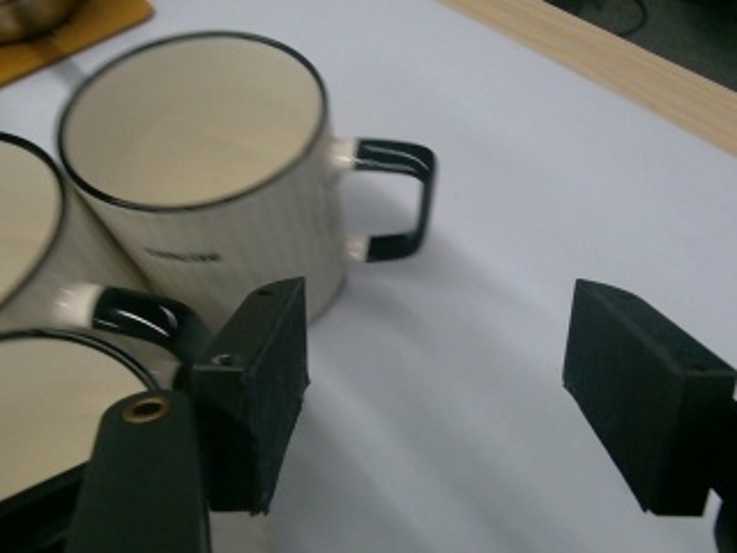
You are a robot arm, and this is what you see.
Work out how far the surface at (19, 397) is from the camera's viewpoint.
Maybe 13.7 cm.

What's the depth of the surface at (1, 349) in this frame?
12.3 cm, roughly.

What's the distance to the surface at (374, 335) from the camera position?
It's 22.6 cm away.

